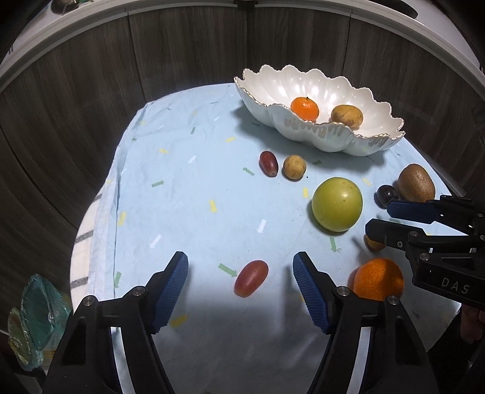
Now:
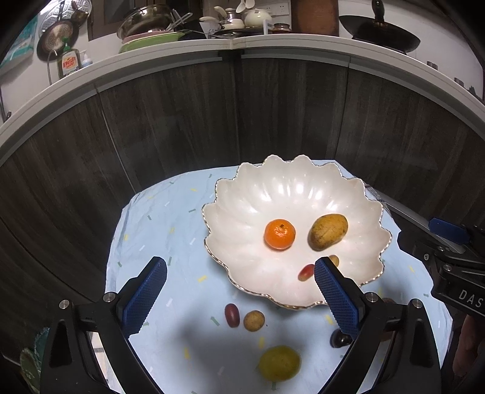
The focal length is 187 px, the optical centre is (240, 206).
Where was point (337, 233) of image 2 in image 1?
[356, 116]
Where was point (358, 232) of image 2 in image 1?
[372, 125]
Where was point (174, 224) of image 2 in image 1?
[196, 110]
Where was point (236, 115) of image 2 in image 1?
[246, 56]
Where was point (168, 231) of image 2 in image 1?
[190, 114]
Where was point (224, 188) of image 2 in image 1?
[249, 78]
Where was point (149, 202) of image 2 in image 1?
[167, 102]
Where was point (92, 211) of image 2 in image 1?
[100, 125]
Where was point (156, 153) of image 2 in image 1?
[172, 74]
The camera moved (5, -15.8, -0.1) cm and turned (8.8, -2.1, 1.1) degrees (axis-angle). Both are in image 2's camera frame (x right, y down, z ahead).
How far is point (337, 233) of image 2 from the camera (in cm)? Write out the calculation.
Match in image 1: (356, 116)
Lens distortion: too large to triangulate
Depth ≈ 25.3 cm
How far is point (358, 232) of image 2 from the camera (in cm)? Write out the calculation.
Match in image 1: (372, 125)
Lens distortion: too large to triangulate
Depth ≈ 26.5 cm
